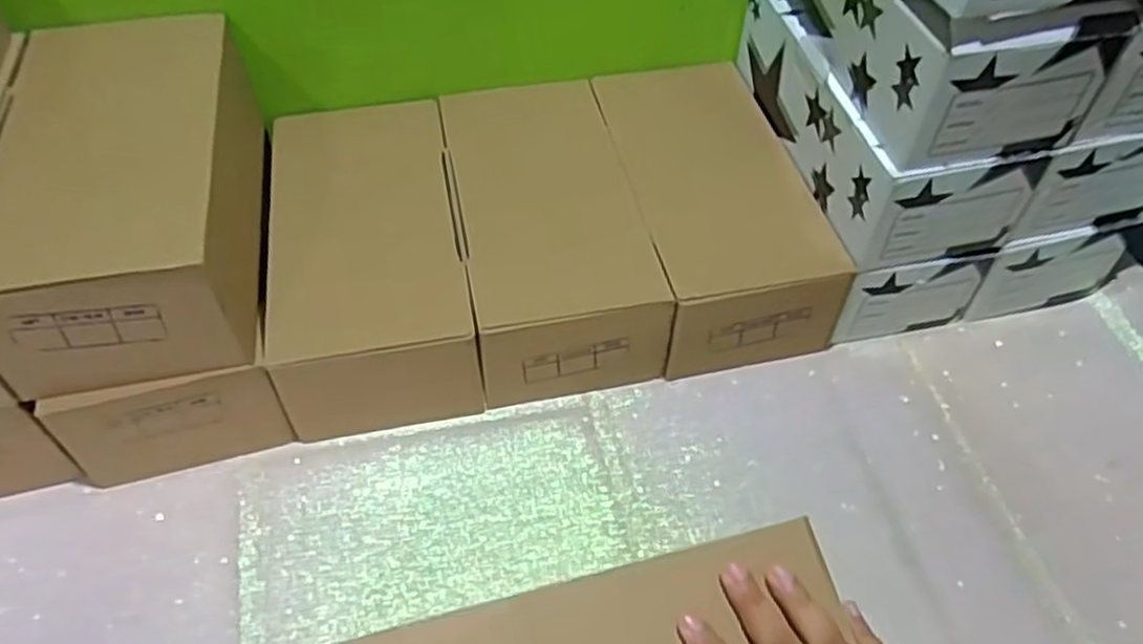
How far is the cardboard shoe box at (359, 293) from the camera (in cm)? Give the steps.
Edge pixels: (329, 111), (383, 429)
True span ~ 26.1 cm
Apparent span = sqrt((383 - 329)**2 + (429 - 111)**2) = 323 px
Focal length ~ 810 px
Depth = focal length * true span / apparent span = 810 * 26.1 / 323 = 65.5 cm
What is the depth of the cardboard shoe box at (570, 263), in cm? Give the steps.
Edge pixels: (533, 85), (582, 393)
True span ~ 26.0 cm
Apparent span = sqrt((582 - 533)**2 + (393 - 85)**2) = 312 px
Depth = focal length * true span / apparent span = 810 * 26.0 / 312 = 67.5 cm
